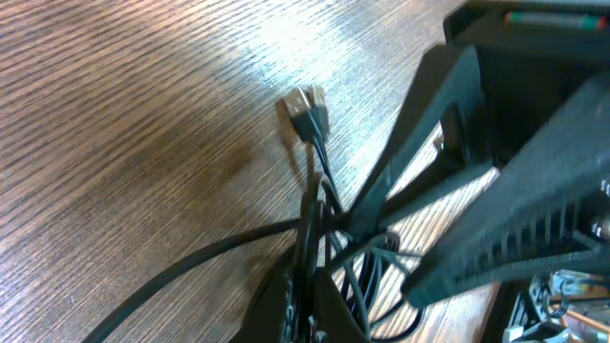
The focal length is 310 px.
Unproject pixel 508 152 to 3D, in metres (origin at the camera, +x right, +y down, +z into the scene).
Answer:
(0.087, -0.008, 0.132)

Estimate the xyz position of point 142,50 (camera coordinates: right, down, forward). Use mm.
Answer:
(-70, -52, 131)

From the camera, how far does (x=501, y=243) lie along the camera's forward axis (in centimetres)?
9.6

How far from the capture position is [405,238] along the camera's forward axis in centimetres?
24.5

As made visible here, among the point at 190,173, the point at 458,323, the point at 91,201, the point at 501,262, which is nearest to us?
the point at 501,262

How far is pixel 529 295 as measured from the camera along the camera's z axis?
1.101ft

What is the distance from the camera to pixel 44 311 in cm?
11.0

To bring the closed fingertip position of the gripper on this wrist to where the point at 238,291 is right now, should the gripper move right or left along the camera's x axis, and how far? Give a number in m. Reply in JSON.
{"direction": "left", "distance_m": 0.033}

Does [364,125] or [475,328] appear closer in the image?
[364,125]

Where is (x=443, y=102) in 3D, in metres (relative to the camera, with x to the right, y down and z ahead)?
(0.049, -0.025, 0.110)

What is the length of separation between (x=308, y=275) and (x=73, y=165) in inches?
3.87

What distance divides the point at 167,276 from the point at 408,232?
0.598 ft

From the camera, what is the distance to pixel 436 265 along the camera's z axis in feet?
0.293

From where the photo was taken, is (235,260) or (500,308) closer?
(235,260)

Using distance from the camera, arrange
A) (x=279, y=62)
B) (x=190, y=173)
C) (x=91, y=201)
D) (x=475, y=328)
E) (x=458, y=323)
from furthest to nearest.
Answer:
(x=475, y=328), (x=458, y=323), (x=279, y=62), (x=190, y=173), (x=91, y=201)

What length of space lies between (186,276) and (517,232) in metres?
0.132

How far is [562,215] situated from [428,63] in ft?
0.221

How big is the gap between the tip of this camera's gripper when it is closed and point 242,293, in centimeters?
7.5

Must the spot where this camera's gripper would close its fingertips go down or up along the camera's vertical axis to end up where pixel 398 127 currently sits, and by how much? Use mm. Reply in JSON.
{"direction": "up", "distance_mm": 50}

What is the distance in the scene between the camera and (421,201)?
0.431 ft

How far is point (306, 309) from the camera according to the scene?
83 mm

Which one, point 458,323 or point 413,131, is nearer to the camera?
point 413,131

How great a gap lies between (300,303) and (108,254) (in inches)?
3.42

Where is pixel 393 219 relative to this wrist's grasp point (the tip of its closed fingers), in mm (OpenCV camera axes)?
(37, -14, 32)

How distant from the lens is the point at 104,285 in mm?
121

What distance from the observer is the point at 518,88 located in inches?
4.02

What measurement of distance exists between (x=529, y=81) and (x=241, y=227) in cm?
13.3
